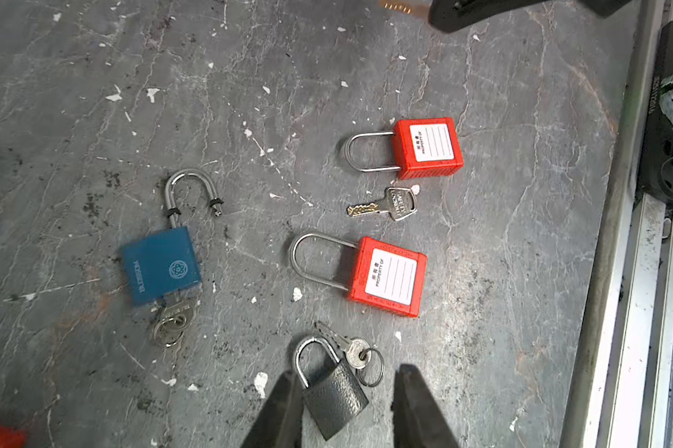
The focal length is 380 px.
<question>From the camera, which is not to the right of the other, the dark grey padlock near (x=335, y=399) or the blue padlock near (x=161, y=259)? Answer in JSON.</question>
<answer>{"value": "the blue padlock"}</answer>
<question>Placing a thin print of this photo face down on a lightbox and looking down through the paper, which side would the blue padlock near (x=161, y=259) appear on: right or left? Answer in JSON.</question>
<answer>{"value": "right"}</answer>
